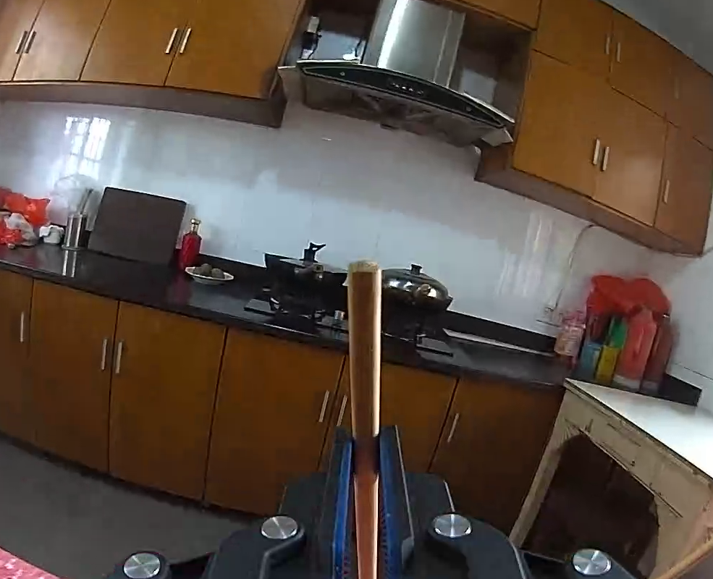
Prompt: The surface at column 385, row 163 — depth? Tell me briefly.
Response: Approximately 1.86 metres.

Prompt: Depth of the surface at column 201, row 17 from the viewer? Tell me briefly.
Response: Roughly 1.38 metres from the viewpoint.

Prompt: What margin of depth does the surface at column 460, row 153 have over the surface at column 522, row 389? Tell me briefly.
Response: 0.46 metres, approximately.

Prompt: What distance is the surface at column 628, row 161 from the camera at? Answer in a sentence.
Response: The surface at column 628, row 161 sits about 1.56 metres away.

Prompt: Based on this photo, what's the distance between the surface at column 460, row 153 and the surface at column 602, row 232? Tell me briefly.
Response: Around 0.82 metres, point to point.

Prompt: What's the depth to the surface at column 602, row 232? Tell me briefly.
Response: Approximately 1.97 metres.

